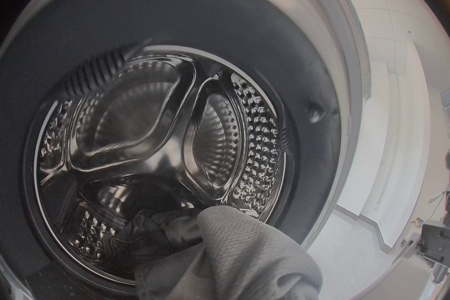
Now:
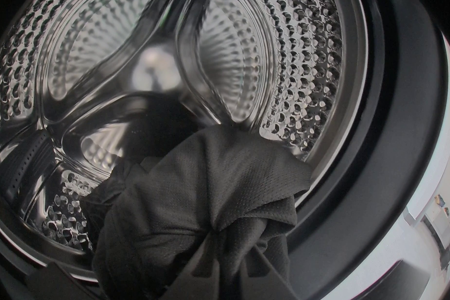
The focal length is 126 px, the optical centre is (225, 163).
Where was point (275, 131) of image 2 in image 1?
[240, 198]
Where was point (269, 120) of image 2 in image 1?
[237, 189]
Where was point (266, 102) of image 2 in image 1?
[236, 176]
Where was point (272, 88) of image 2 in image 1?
[241, 168]
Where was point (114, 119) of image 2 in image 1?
[131, 181]
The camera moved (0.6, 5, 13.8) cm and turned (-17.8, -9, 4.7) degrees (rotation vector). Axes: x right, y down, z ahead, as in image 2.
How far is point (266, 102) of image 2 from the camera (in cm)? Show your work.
In image 1: (236, 176)
Lens distortion: too large to triangulate
Depth by eye ≈ 26.8 cm
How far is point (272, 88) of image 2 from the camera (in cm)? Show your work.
In image 1: (241, 168)
Lens distortion: too large to triangulate
Depth by eye ≈ 24.6 cm
